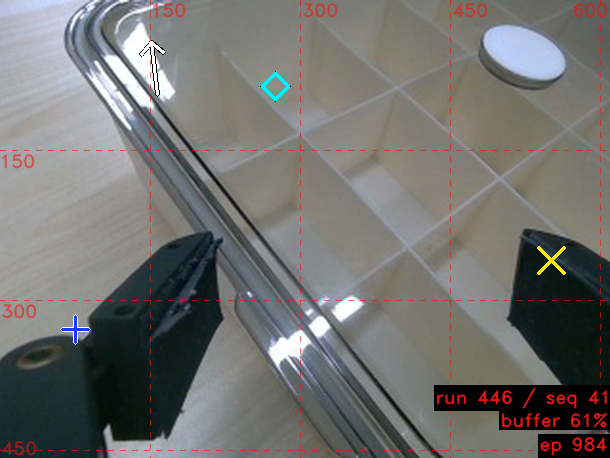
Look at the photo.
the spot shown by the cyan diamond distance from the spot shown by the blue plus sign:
152 mm
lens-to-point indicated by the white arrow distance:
170 mm
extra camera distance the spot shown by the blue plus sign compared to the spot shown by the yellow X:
90 mm
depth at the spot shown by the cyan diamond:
228 mm
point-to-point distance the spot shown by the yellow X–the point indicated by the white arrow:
165 mm
